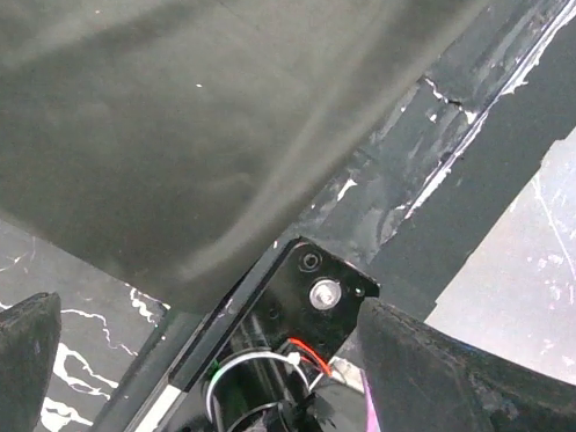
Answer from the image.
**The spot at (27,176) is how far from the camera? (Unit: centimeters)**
24.8 cm

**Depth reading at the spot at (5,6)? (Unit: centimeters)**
22.4 cm

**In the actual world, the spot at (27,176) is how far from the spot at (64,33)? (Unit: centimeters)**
7.5 cm

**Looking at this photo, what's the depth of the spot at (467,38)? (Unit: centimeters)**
29.9 cm

